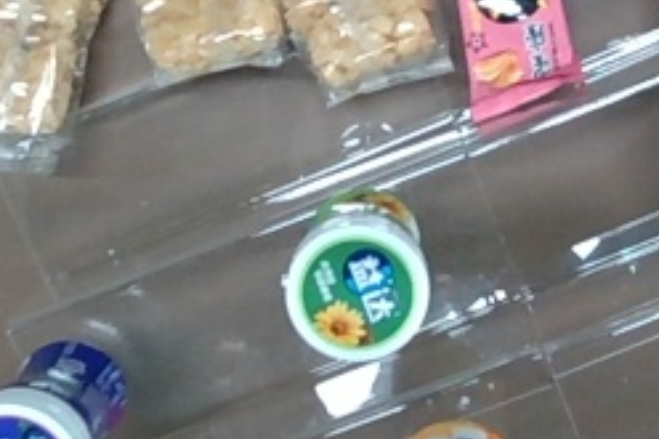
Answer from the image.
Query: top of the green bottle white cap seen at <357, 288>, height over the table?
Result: 168 mm
